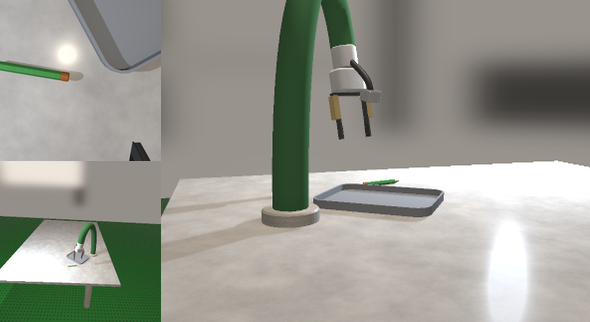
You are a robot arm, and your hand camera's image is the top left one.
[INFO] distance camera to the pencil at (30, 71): 6.7 in
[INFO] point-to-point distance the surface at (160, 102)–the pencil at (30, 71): 6.1 in
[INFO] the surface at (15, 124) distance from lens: 7.5 in
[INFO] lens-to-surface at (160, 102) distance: 7.6 in
